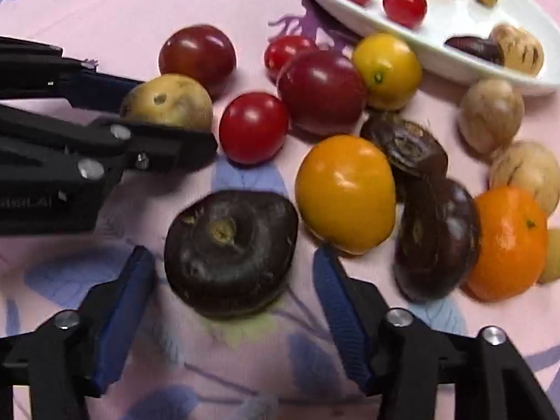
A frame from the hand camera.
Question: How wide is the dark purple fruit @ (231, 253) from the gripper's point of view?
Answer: 4.2 centimeters.

